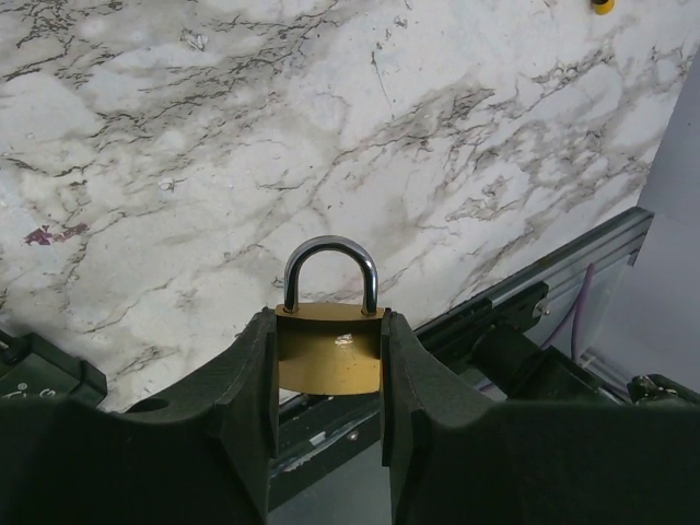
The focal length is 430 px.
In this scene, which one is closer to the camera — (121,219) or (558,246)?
(121,219)

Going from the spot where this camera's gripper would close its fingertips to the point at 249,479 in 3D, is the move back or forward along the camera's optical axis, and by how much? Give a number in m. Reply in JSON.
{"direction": "back", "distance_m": 0.060}

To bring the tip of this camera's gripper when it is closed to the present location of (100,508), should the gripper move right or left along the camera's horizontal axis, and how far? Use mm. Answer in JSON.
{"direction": "left", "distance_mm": 19}

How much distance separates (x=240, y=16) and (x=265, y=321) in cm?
14.8

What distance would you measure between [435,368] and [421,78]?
22.3 cm

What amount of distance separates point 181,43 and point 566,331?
0.64m

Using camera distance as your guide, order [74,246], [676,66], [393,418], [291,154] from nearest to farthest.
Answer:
[393,418], [74,246], [291,154], [676,66]

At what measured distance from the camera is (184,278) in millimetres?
248

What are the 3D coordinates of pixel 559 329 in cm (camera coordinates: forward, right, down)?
(61.8, 29.8, 9.0)

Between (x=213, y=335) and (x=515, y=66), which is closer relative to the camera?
(x=213, y=335)

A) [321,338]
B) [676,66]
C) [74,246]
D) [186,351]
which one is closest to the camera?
[321,338]

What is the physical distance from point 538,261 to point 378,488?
356mm

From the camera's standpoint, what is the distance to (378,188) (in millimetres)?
295

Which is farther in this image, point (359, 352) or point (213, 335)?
point (213, 335)

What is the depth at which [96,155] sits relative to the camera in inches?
7.55

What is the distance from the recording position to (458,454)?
0.05 meters

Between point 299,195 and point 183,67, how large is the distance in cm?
9.5

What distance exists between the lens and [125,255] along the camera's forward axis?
22.2cm

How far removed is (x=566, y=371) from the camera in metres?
0.39

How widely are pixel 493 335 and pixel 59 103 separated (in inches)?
16.65

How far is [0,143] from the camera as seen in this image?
17.1 centimetres

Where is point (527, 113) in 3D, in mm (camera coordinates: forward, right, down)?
(339, 139, -123)

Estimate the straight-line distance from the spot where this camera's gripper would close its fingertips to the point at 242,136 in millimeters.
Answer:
126

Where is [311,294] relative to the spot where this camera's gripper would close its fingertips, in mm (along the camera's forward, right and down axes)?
(163, -24, 1)

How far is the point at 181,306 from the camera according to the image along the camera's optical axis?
0.26m

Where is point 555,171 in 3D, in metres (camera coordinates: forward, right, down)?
(0.404, 0.191, -0.092)

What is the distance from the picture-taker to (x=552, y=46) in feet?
1.03
